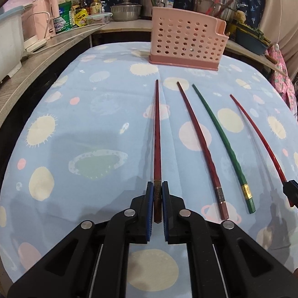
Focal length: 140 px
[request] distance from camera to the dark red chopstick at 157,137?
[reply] Its depth is about 174 mm.
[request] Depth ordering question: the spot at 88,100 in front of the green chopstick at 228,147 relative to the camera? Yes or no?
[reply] No.
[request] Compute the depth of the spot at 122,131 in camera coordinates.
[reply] Depth: 183 mm.
